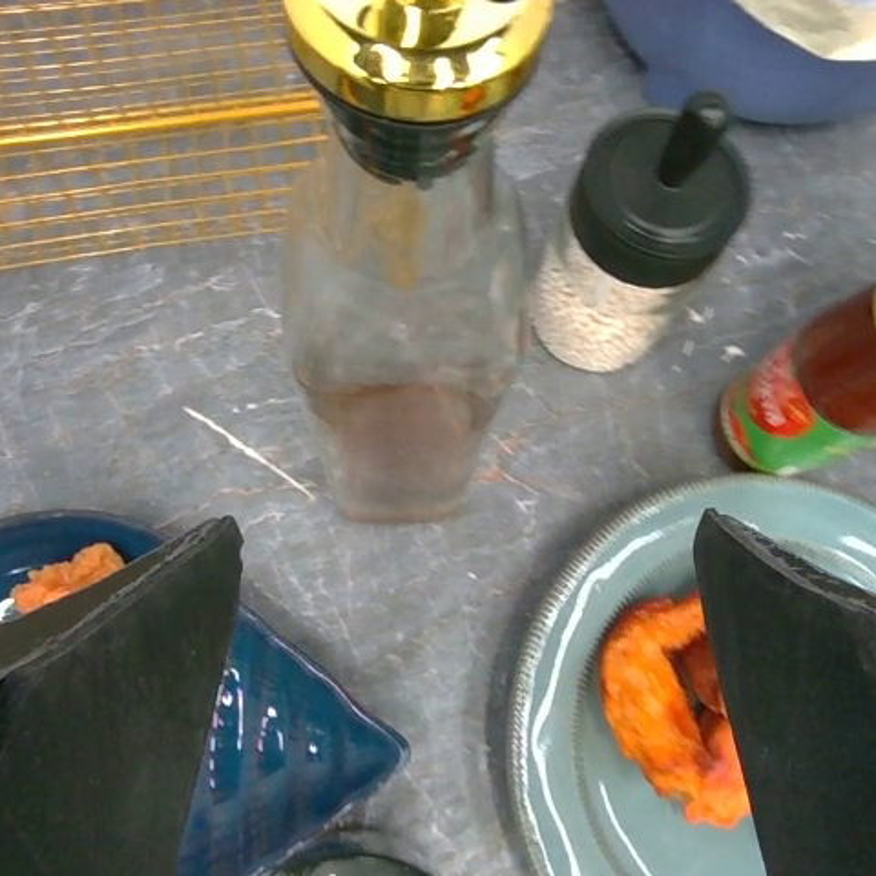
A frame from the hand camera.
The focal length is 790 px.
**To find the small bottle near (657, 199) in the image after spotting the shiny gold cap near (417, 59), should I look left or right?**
right

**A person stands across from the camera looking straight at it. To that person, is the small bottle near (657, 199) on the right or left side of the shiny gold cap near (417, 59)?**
left

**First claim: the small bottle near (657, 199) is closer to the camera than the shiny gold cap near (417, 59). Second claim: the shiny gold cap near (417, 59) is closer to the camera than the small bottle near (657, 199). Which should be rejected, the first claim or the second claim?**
the first claim

